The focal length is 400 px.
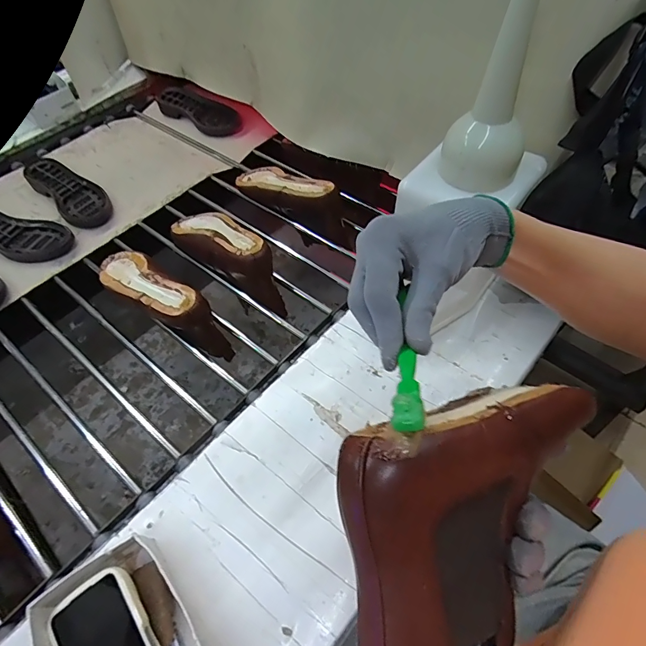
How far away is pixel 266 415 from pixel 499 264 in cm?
32.3

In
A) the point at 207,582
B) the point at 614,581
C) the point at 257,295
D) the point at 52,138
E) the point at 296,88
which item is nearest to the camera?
the point at 614,581

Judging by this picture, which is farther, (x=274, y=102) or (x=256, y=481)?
(x=274, y=102)

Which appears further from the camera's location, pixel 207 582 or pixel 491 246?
pixel 207 582

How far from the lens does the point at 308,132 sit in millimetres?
769

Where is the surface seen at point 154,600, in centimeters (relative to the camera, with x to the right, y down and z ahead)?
(-15.7, 25.8, 37.2)

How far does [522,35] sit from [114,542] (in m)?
0.66

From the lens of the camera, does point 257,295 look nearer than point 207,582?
No

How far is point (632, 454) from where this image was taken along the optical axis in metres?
1.23

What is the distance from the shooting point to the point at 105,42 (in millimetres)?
988

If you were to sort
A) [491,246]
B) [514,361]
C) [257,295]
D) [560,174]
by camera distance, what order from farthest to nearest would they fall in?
[257,295], [514,361], [560,174], [491,246]

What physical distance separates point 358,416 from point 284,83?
0.62 meters

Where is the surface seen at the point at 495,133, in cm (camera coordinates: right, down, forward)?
(18.5, -20.3, 42.8)

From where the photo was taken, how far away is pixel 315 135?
75.3cm

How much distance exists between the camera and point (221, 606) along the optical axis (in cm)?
39.0

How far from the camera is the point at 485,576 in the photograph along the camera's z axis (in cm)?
21.5

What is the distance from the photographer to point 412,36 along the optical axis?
22.26 inches

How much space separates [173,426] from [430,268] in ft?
1.98

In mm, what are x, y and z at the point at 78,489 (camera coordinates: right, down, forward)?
(-397, 270, 650)

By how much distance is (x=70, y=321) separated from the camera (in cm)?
84.0

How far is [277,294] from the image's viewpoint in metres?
0.66

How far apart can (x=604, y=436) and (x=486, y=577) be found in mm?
1321

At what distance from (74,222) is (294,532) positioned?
2.266ft
